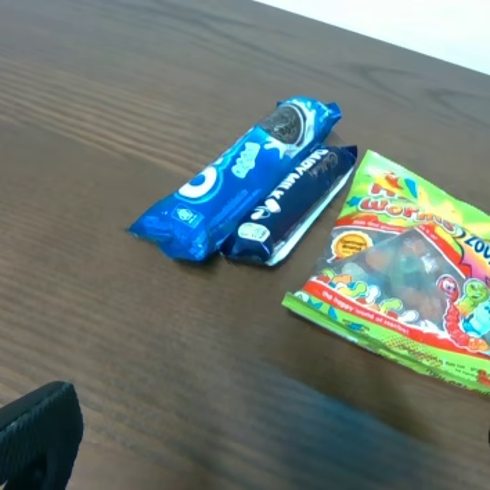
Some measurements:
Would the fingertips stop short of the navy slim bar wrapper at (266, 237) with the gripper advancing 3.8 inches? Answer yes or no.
yes
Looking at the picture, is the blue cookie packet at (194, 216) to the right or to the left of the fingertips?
left
